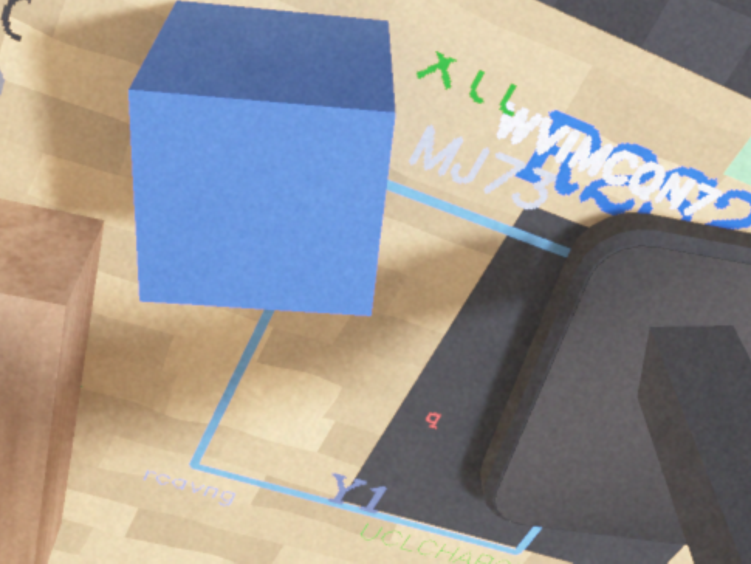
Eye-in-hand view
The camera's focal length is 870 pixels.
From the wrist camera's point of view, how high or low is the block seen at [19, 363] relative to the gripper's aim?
0.2 inches down
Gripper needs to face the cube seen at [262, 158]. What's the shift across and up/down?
0.1 inches left, 1.2 inches up
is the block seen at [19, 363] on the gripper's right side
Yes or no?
no
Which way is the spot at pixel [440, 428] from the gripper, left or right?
right
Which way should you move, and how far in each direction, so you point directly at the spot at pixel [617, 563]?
2.3 inches right, 3.4 inches down
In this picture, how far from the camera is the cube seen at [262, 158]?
3.9 inches
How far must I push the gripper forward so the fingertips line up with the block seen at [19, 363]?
0.2 inches
